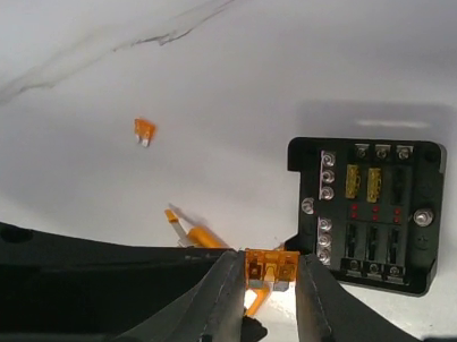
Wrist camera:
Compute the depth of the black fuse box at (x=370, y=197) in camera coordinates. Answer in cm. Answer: 25.0 cm
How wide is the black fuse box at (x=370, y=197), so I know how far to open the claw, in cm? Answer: 8.4 cm
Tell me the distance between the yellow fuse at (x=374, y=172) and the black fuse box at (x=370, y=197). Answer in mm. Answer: 14 mm
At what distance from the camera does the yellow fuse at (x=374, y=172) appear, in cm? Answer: 24.8 cm
